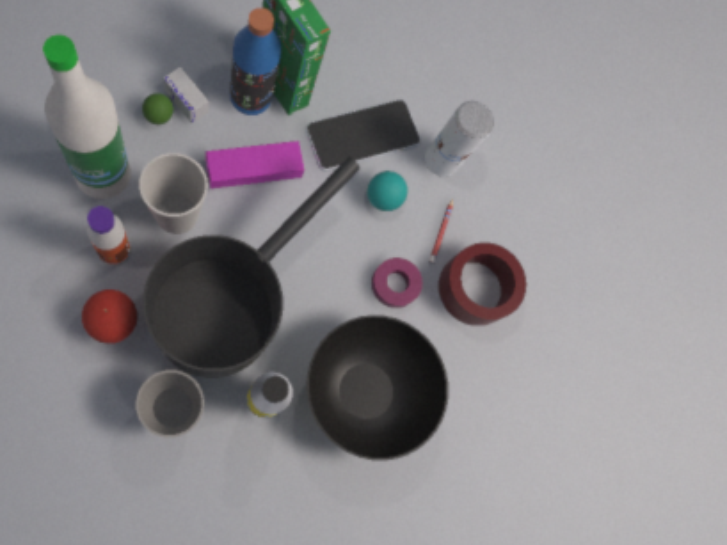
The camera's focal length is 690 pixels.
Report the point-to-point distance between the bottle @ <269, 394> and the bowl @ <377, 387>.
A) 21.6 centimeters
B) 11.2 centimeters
A
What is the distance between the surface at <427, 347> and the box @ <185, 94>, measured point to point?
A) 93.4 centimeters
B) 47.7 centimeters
B
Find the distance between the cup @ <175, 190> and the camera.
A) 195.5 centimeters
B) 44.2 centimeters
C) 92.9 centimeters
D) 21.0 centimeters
C
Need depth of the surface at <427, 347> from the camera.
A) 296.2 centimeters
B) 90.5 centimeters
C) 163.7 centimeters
B
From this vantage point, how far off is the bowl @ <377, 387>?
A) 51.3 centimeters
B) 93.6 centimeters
B
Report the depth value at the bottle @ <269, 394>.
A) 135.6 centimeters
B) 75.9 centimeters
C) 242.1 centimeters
B
